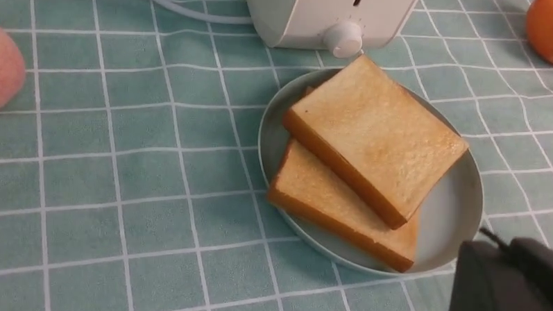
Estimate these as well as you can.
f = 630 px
- Judging by depth only, is pixel column 164, row 241 nearer to the viewer than pixel column 318, row 81? Write 1 for yes and 0 for no.
- 1
- Of pixel column 131, row 128 and pixel column 288, row 80, which sits deeper in the scene?
- pixel column 288, row 80
- What is the direct line distance between pixel column 493, row 80 and pixel column 164, row 241, in inches? Roughly is fine.
- about 14 inches
- Which of the two, pixel column 493, row 80 or pixel column 71, row 76, is further from the camera?
- pixel column 493, row 80
- In this picture, how far from the camera is pixel column 175, row 233, in inches? Roughly is fine.
- about 17 inches
- Quick check: how far is pixel column 288, row 80 from pixel column 131, row 128, in inches? Roughly is fine.
- about 6 inches
